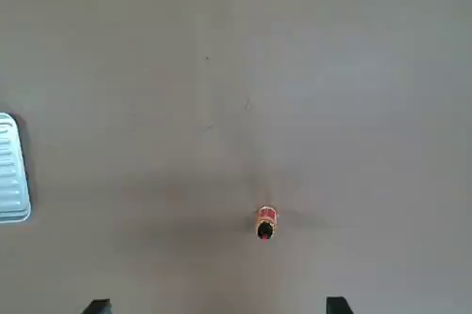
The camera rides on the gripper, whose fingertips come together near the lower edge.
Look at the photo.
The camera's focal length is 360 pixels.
required lateral move for the oil bottle @ x=265, y=222: Right
the oil bottle @ x=265, y=222 approach depth from the fingertips: 404 mm
